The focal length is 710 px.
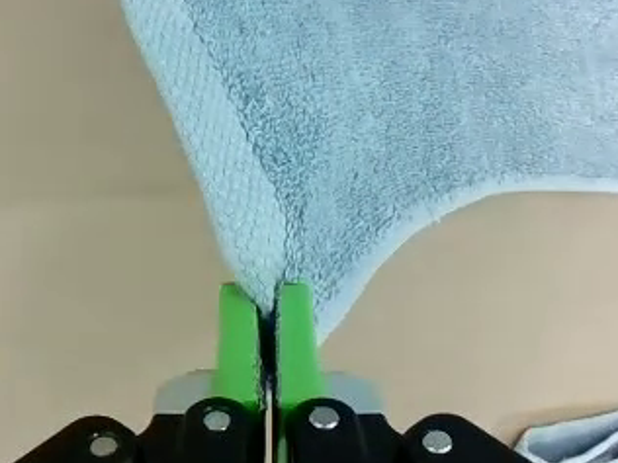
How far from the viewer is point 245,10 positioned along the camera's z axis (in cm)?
21.3

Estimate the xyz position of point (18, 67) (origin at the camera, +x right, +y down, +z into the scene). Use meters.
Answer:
(-0.106, -0.059, 0.240)

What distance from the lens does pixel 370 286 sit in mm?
327

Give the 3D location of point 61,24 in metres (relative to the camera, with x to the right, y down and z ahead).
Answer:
(-0.089, -0.074, 0.237)

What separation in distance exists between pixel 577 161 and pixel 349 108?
0.420 ft

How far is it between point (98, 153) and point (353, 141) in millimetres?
98

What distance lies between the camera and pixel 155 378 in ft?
1.056

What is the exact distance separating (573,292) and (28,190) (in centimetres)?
28.1

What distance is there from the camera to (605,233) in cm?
35.7

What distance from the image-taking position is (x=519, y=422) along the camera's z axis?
0.410 meters

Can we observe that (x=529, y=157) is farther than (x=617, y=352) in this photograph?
No

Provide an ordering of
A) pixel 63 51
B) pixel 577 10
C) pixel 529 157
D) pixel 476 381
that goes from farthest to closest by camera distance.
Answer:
pixel 476 381
pixel 529 157
pixel 577 10
pixel 63 51

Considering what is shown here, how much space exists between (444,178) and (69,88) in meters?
0.159

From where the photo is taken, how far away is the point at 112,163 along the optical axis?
0.268m

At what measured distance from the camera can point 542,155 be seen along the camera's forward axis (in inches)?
12.31

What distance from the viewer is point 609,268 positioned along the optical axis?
37.0 centimetres

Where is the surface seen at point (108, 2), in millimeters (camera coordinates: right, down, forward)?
(-72, -82, 238)

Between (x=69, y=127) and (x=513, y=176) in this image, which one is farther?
(x=513, y=176)

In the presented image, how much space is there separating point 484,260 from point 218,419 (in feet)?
0.834

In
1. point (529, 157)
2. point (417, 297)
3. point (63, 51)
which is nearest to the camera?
point (63, 51)

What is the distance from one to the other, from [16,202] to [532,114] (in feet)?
0.728

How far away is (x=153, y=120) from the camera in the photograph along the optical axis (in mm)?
264
